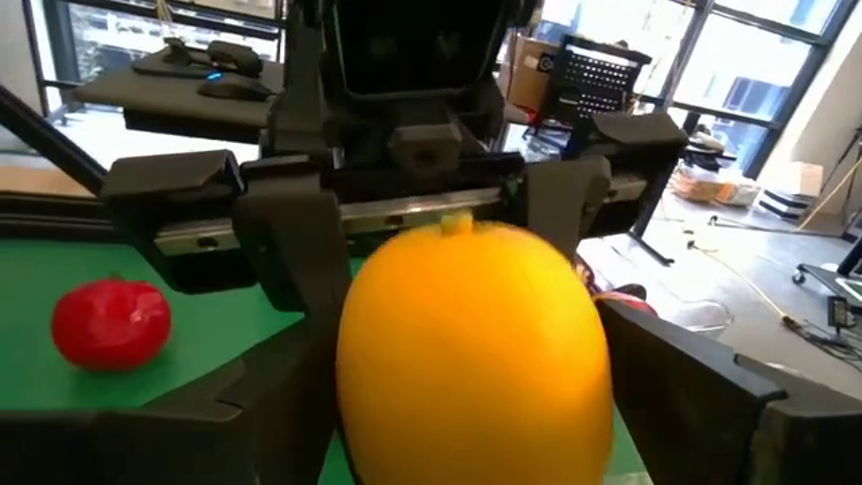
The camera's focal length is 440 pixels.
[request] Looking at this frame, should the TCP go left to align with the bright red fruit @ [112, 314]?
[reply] Yes.
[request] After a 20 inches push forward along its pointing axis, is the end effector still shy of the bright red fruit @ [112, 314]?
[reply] No.
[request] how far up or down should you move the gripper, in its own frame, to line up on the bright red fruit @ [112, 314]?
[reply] Down 3.5 inches.
